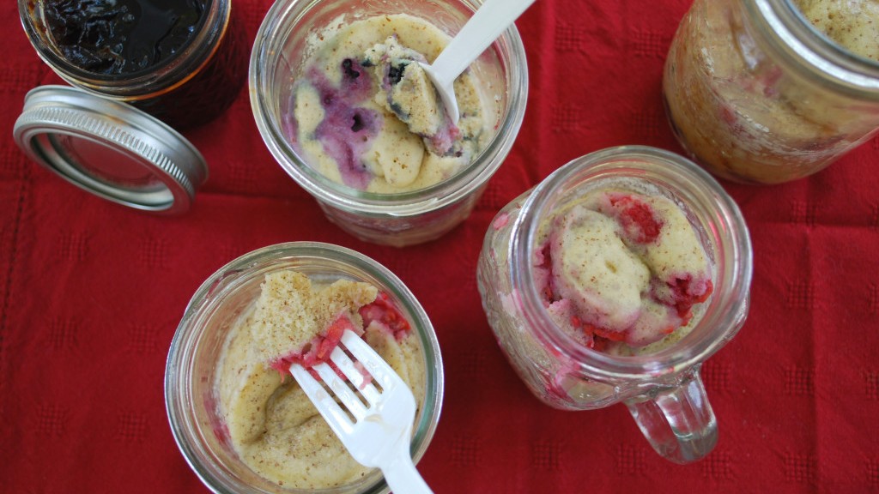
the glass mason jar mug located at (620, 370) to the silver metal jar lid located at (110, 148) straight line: 194 mm
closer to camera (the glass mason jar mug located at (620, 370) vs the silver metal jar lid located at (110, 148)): the glass mason jar mug
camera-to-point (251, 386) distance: 332 mm
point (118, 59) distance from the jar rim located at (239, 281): 88 mm
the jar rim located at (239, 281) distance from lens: 341 mm
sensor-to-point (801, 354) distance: 389 mm
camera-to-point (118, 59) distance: 349 mm
